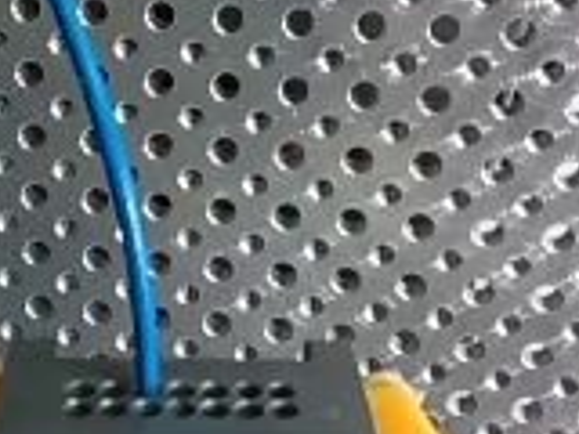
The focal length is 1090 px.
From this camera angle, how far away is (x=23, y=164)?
0.336m

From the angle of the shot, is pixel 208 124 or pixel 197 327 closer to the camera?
pixel 208 124

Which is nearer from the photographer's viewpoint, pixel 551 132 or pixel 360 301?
pixel 551 132

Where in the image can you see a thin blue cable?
[95,92]

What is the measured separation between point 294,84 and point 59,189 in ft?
0.266

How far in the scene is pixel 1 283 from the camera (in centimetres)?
35.5

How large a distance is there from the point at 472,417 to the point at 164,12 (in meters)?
0.163

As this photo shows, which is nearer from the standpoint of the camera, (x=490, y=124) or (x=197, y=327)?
(x=490, y=124)

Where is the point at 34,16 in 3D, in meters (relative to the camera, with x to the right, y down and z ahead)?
(-0.076, -0.060, 0.322)

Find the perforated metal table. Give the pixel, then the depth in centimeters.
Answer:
[569,146], 32.4 centimeters

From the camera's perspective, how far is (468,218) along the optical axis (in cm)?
33.4

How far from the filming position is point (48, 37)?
0.320m

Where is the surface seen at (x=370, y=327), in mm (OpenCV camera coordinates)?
(26, 35, 351)

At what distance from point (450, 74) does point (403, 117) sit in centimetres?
1.8

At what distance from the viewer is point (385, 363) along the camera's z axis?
1.171 ft

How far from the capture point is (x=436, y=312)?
0.348 meters

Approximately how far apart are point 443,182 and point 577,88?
45 mm

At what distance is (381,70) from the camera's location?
1.043 ft

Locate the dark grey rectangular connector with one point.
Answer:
(179, 410)

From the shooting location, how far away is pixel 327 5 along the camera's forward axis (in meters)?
0.311
